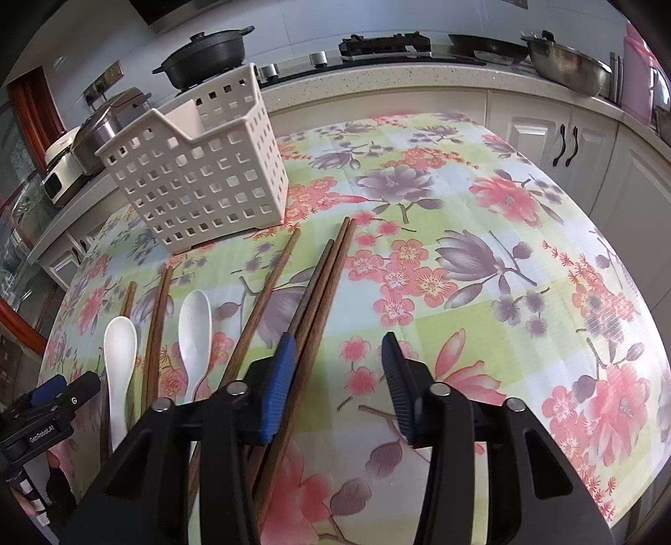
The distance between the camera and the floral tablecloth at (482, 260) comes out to 6.7 inches.
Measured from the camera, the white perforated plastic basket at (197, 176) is 7.2 inches away.
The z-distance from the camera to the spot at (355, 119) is 15.5 inches.
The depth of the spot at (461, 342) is 5.4 inches.
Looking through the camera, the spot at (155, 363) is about 6.4 inches away.
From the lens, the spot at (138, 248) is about 11.4 inches away.
